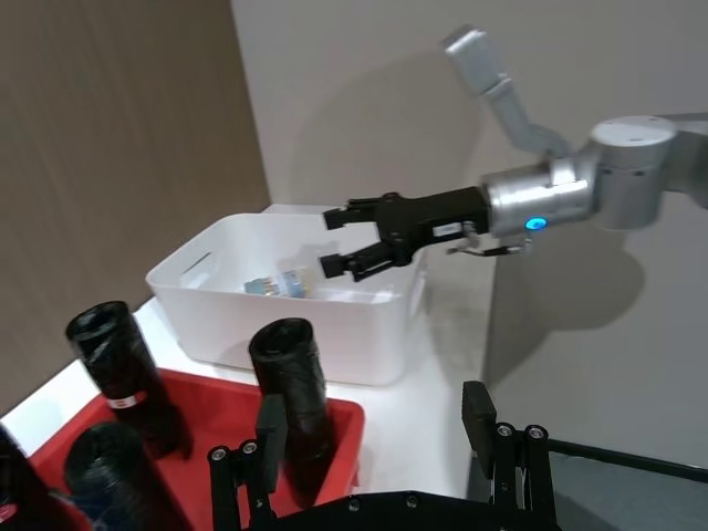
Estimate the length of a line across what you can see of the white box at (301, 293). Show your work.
True size ≈ 29.8 cm
Edge pixels: (149, 272), (415, 310)
Size in pixels = √((415 - 149)² + (310 - 272)²) = 269 px
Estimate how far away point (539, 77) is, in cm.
68.3
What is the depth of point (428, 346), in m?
0.52
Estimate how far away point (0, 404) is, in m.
0.48
